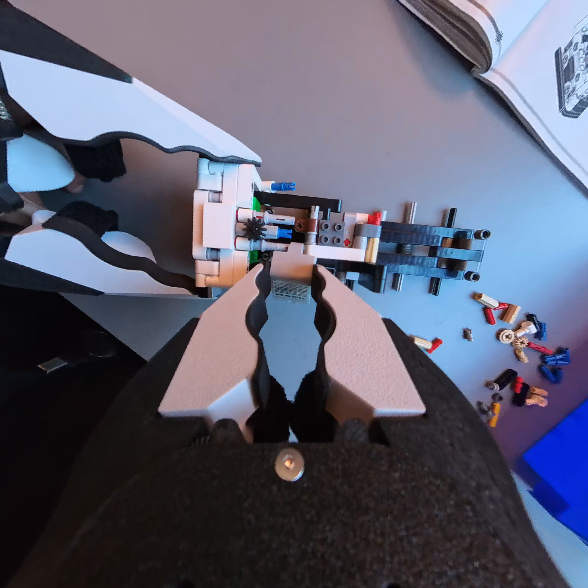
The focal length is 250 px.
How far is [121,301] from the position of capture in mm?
212

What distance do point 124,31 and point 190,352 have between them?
0.242 m

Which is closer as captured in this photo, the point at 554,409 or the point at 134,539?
the point at 134,539

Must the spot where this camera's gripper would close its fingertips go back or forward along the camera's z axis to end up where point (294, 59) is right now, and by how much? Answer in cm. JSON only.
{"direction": "forward", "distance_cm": 2.7}

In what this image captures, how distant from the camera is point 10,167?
112mm

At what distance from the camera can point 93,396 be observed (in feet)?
0.610

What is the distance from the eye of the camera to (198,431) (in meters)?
0.060

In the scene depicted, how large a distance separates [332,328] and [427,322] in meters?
0.165

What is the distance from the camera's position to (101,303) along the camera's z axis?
212mm

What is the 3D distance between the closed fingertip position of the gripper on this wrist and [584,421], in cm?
30.2

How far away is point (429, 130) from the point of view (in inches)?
7.43

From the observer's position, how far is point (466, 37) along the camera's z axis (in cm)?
16.6

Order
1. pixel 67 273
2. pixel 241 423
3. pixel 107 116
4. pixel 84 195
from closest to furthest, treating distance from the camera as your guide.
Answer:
pixel 241 423, pixel 107 116, pixel 67 273, pixel 84 195

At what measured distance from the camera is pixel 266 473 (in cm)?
4.8

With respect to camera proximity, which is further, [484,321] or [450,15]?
[484,321]

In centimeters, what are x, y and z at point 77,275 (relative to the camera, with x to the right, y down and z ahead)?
(-11.3, -1.0, 12.9)

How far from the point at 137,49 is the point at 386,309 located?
0.895 feet

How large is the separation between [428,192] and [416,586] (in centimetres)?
22.2

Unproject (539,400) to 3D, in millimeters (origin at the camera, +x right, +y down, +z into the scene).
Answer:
(223, 97, 224)

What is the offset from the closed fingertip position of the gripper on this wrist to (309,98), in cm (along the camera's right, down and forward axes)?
(1.2, -13.1, 3.2)

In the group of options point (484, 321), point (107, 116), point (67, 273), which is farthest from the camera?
point (484, 321)

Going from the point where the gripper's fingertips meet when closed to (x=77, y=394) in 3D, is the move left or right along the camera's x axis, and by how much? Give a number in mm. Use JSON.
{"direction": "left", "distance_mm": 155}

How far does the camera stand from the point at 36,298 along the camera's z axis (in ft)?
0.648

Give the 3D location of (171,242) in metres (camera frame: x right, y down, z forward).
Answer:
(-0.102, -0.042, 0.204)

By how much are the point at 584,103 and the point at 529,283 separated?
135 millimetres

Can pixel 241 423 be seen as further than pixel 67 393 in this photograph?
No

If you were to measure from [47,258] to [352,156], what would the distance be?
20.2 centimetres
